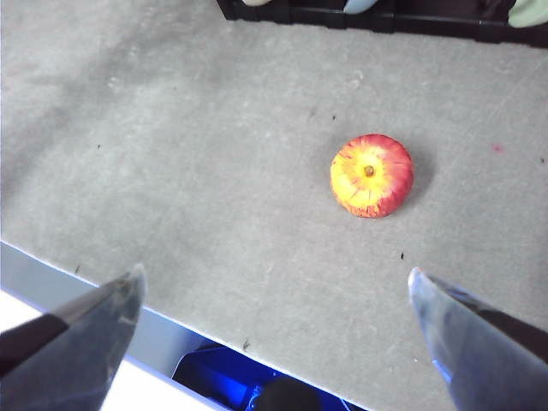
- For this image, determine the depth of point (526, 178). I need it in centimetres.
- 34.2 centimeters
- For this image, determine the depth of point (173, 38). I need it in centimetres.
- 53.0 centimeters
- For this image, determine the depth of point (167, 119). I need it in centimetres.
- 47.9 centimeters
- For this image, determine the depth of point (22, 358). I need it in centimetres.
- 7.6 centimeters
